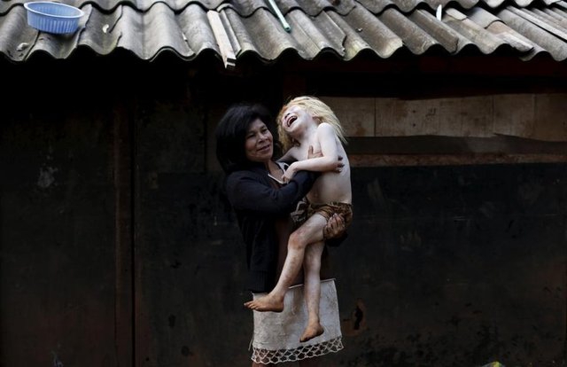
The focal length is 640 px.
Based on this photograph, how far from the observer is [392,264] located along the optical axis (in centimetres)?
489

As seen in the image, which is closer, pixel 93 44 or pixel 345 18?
pixel 93 44

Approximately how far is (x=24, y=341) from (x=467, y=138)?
11.9 ft

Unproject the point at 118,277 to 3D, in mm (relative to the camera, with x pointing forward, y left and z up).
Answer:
(4598, 1196, -683)

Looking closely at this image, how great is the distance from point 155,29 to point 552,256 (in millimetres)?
3550

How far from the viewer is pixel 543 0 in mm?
5027

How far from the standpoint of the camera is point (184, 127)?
459 cm

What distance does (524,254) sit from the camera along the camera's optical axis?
5.09 m

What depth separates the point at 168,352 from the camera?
183 inches

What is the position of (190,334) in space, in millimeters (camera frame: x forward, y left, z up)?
(4672, 681, -1111)

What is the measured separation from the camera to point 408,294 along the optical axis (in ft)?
16.2

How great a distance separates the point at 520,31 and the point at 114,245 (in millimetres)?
3246

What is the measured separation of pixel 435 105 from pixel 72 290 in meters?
3.03

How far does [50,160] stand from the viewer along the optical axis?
450 centimetres

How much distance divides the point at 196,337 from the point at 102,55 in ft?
7.09

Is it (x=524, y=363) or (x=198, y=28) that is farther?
(x=524, y=363)

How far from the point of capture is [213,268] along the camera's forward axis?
15.3 feet

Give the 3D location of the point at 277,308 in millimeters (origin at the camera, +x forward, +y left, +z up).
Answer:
(2947, 27, -577)

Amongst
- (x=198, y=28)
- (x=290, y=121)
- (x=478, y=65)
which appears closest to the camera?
(x=290, y=121)

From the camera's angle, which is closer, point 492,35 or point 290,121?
point 290,121

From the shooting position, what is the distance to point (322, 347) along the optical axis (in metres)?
3.19

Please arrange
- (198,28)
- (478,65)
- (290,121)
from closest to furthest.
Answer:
(290,121)
(198,28)
(478,65)

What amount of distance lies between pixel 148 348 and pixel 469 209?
266 centimetres
